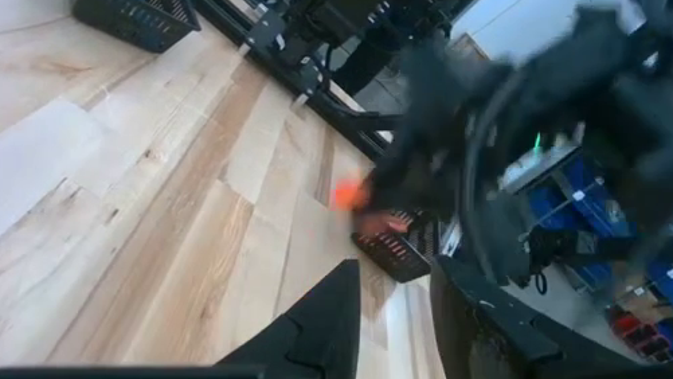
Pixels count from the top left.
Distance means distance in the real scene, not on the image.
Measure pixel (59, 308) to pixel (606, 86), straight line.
32.6 cm
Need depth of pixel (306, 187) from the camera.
51.7 cm
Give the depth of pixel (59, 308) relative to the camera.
24.2 cm
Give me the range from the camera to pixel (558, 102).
25.2 cm
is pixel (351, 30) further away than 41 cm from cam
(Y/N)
Y
